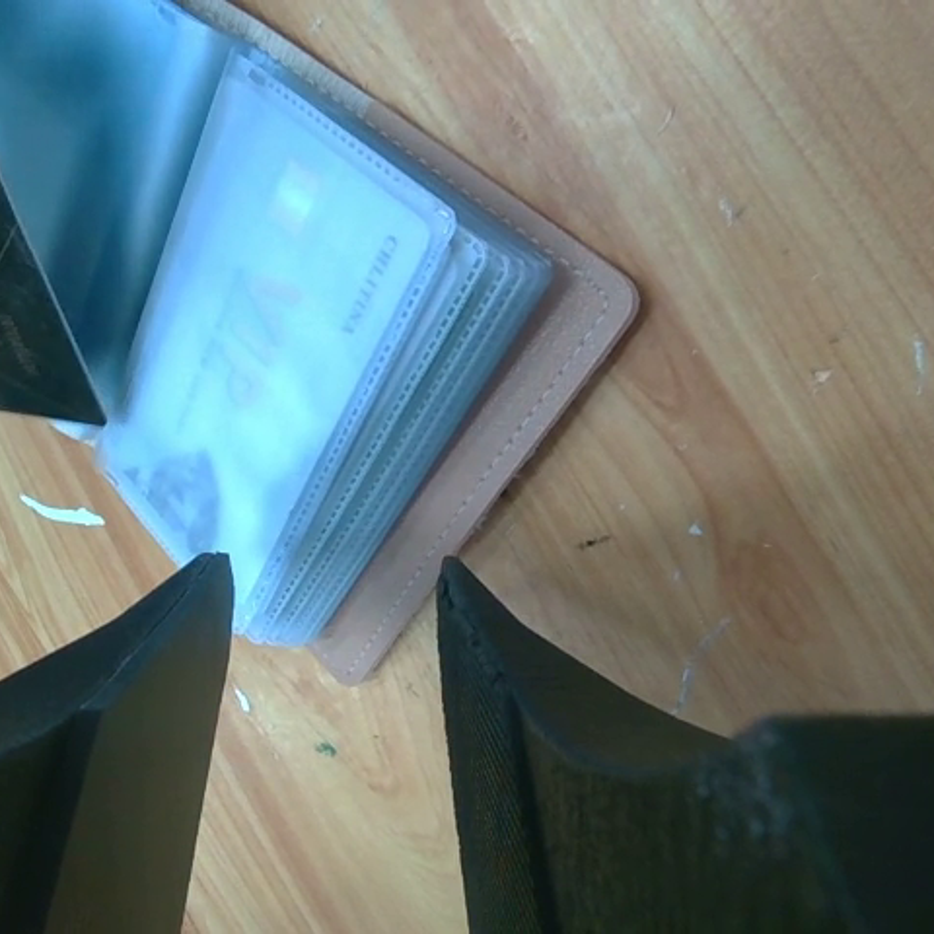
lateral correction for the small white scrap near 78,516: left
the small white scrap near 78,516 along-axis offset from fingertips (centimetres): 5.1
